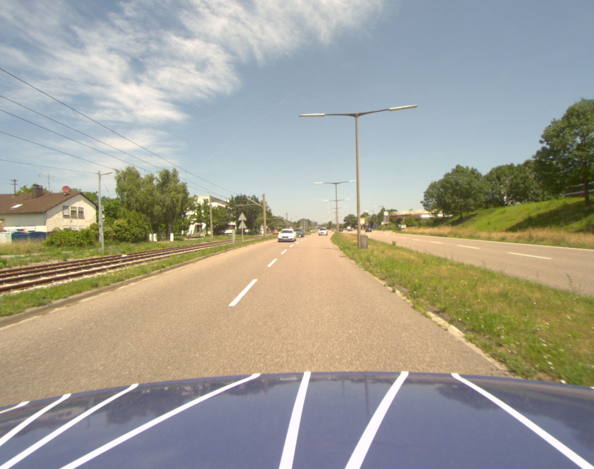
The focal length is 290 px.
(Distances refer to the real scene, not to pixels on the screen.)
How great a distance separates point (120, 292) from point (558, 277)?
41.4 ft

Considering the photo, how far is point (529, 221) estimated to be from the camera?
3122cm

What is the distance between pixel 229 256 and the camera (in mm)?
17550

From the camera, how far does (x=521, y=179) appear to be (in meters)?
47.2

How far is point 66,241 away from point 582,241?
127ft

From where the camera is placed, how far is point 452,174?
5333 cm

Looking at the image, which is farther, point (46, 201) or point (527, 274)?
point (46, 201)

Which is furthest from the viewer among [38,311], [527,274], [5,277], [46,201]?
[46,201]

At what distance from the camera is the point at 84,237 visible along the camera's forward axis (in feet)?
91.9

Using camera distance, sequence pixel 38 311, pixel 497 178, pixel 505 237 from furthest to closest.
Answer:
pixel 497 178, pixel 505 237, pixel 38 311

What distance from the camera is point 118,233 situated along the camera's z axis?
34.6m

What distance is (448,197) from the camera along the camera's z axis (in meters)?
53.1

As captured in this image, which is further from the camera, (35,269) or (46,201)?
(46,201)

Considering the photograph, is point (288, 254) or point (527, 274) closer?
point (527, 274)

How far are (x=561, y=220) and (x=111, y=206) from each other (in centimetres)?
8406

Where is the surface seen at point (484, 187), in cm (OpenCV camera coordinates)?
(3394, -845, 5025)

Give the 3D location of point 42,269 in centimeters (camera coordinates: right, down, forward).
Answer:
(-1223, 169, 1446)

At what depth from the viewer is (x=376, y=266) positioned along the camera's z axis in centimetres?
1038

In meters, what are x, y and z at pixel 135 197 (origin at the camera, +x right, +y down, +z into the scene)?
(-27.04, -6.16, 49.46)

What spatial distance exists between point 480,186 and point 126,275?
185 feet

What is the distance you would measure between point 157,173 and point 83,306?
46461 millimetres

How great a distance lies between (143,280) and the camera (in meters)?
9.48

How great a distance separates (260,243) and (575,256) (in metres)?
23.1
